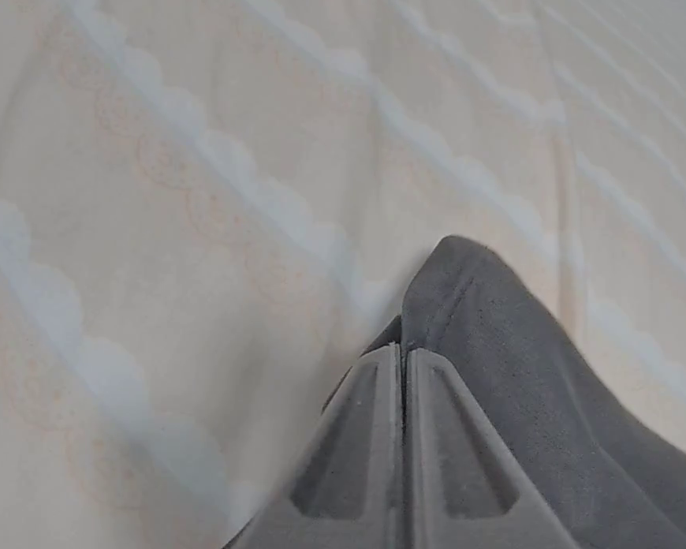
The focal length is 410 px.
<question>depth from camera for point (132, 141)</question>
<answer>13.7 cm</answer>
<question>Along the viewing direction, how far away is point (112, 210)?</question>
<answer>12.8 cm</answer>
<question>Which is nearer to the camera, would you say: point (639, 304) or point (231, 227)?</question>
<answer>point (231, 227)</answer>
